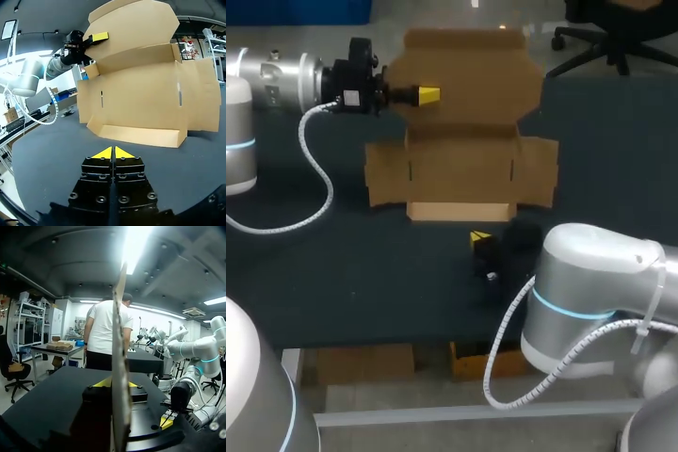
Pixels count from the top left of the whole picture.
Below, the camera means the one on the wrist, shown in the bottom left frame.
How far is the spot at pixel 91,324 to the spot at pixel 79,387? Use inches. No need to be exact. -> About 30 in.
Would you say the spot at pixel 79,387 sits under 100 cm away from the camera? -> yes
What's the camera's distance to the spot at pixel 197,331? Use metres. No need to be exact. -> Roughly 4.11 m from the viewpoint.
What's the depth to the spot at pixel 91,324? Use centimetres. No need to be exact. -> It's 109 cm away.
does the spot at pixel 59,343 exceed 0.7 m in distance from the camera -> yes
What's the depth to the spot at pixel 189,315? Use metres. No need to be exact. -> The spot at pixel 189,315 sits about 4.21 m away.
